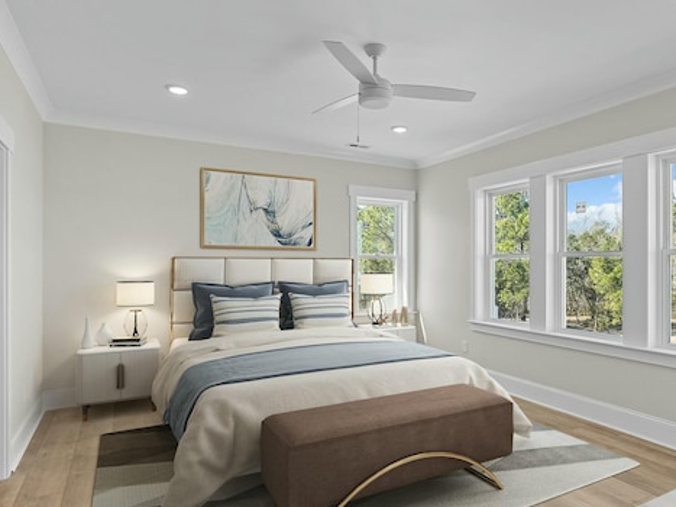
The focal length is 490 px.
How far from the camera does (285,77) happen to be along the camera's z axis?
3483 millimetres

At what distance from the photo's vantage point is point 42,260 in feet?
14.3

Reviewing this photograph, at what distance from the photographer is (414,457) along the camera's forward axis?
7.73 feet

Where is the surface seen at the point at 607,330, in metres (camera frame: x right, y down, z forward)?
(2.18, 0.63, 3.76)

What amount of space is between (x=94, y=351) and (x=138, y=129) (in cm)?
200

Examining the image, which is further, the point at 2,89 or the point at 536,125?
the point at 536,125

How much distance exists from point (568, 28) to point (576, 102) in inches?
50.1

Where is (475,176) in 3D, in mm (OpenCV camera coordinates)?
(1448, -811, 5010)

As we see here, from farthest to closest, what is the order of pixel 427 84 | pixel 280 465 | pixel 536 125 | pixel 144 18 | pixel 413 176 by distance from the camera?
1. pixel 413 176
2. pixel 536 125
3. pixel 427 84
4. pixel 144 18
5. pixel 280 465

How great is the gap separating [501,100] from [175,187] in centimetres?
308

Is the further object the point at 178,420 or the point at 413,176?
the point at 413,176

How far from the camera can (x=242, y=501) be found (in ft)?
8.67

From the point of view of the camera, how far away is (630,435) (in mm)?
3333

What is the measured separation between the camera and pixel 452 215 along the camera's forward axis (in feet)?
17.6

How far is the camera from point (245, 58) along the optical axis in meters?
3.20

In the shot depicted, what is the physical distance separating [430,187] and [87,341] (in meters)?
3.83

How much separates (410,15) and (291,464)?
7.47 ft

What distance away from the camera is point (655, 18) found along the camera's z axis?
8.04ft

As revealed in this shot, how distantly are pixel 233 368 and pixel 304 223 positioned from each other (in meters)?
2.57

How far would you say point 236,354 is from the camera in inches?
135

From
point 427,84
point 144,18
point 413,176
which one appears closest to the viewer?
point 144,18

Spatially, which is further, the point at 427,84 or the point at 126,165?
the point at 126,165

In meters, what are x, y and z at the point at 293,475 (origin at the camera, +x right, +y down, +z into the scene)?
(-0.19, 0.96, 2.12)
